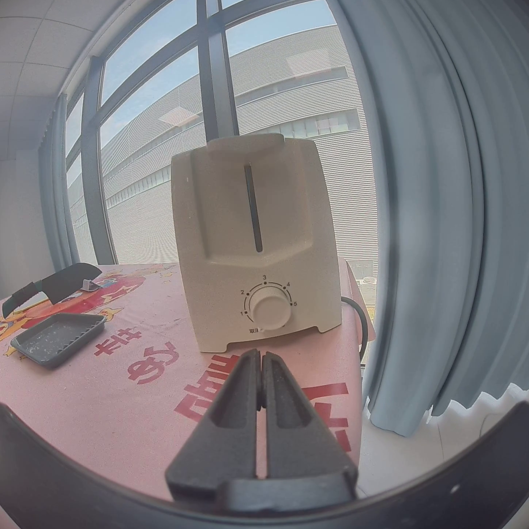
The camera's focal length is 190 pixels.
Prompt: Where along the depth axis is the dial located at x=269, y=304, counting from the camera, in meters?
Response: 0.129 meters

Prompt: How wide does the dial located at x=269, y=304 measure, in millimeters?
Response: 30 millimeters

